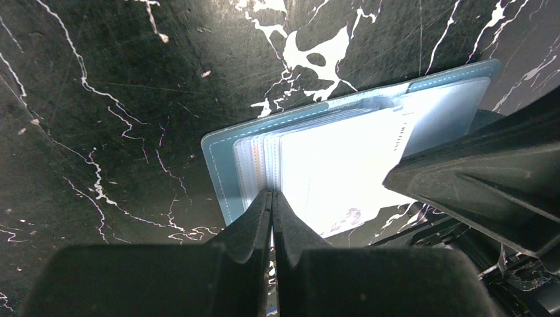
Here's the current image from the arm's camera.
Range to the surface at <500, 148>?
13.1 cm.
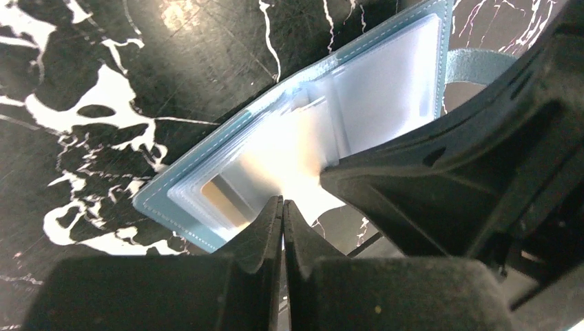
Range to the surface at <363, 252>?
31.7 cm.
